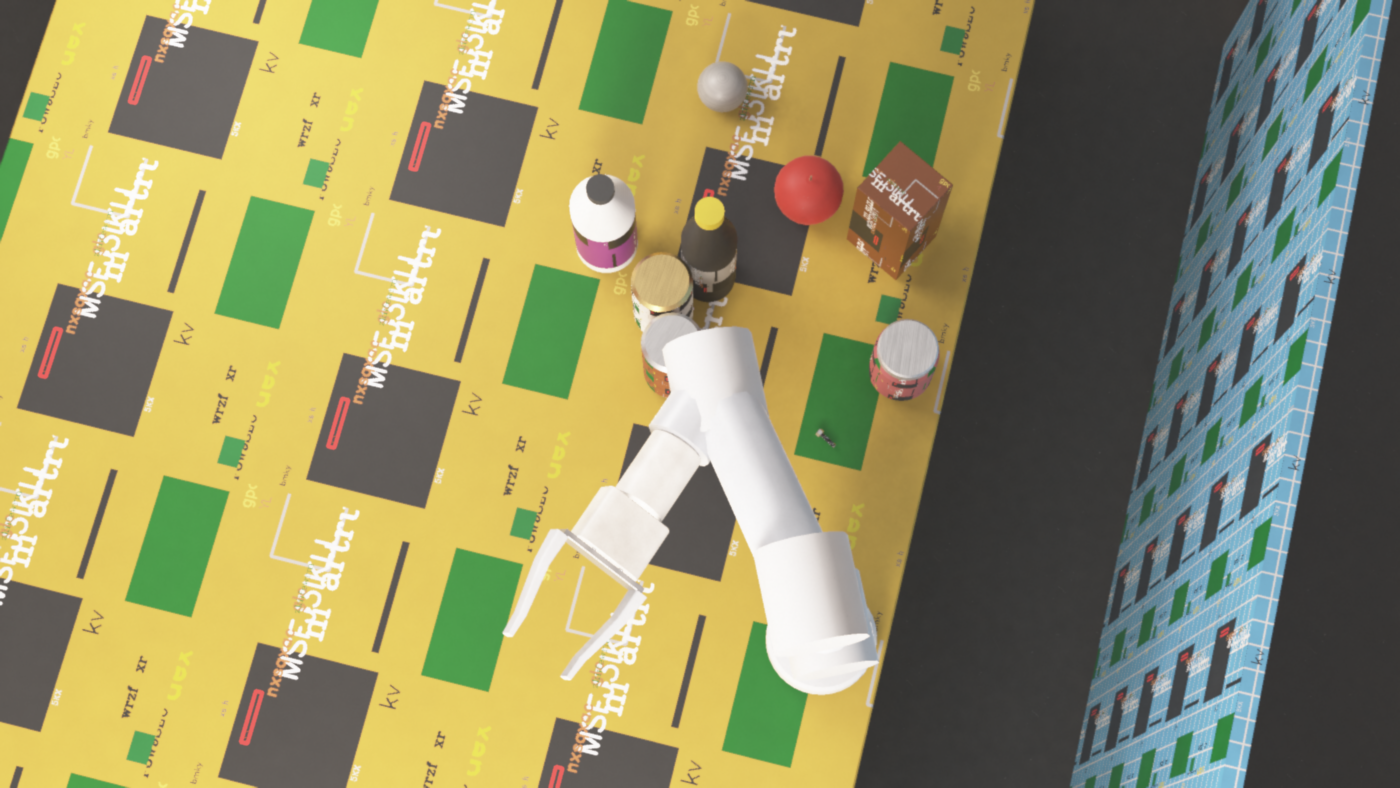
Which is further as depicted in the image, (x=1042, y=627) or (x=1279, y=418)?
(x=1042, y=627)

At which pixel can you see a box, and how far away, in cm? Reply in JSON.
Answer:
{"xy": [898, 210], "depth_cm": 238.0}

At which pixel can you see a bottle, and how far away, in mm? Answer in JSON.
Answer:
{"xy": [604, 223], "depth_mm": 2407}

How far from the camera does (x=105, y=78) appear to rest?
102.49 inches

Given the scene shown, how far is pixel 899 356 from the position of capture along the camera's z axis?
242.3 centimetres

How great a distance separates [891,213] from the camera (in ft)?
7.804

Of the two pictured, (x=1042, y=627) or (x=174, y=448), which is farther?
(x=1042, y=627)

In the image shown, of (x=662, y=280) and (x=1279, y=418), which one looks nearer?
(x=1279, y=418)

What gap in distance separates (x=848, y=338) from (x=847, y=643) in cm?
50.8

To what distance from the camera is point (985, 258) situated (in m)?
3.227

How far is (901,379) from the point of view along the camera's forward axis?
2429mm

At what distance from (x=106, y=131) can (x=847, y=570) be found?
1058mm

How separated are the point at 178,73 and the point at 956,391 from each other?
1.172 meters

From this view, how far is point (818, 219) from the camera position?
251.9 cm

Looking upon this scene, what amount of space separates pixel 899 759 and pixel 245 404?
41.64 inches

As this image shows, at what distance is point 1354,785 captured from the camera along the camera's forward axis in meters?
3.051

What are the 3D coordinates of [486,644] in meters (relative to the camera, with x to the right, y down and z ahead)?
(-0.229, 0.269, 2.449)

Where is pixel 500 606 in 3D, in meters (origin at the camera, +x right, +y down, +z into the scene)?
(-0.215, 0.229, 2.458)

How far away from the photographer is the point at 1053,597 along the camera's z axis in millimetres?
3111
